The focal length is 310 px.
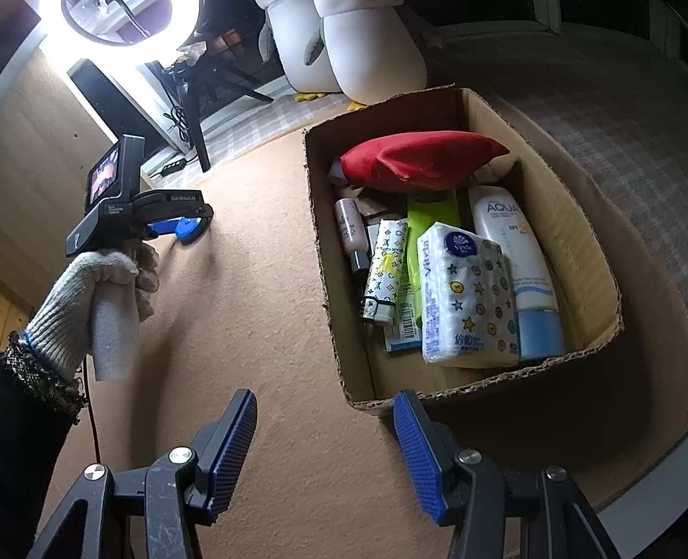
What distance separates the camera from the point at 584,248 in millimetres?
154

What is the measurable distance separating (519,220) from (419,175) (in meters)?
0.080

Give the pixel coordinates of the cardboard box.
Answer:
(587, 265)

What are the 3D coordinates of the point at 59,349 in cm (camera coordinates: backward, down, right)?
(-17.6, 5.2, -24.4)

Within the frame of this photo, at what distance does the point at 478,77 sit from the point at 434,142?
11.75 inches

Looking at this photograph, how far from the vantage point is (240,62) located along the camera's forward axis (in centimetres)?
48.2

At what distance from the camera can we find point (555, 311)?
15.9cm

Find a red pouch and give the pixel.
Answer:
(417, 162)

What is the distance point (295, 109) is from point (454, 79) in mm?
257

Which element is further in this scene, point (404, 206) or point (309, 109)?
point (309, 109)

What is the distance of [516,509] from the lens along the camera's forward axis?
0.177ft

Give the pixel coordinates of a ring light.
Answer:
[117,9]

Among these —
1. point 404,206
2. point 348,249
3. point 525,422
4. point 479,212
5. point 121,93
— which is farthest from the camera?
point 121,93

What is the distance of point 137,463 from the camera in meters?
0.231

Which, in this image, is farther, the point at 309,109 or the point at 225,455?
the point at 309,109

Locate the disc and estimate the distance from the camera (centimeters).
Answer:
(190, 230), 35.6 centimeters

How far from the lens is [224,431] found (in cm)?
8.1

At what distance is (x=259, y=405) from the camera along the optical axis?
0.226 metres

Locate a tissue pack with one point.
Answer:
[465,294]

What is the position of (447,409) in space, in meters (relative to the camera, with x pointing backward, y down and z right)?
(-0.183, 0.083, 0.070)

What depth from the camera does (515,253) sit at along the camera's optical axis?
0.590 ft

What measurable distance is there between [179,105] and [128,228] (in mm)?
351

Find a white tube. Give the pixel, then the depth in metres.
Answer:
(517, 265), 0.175 metres
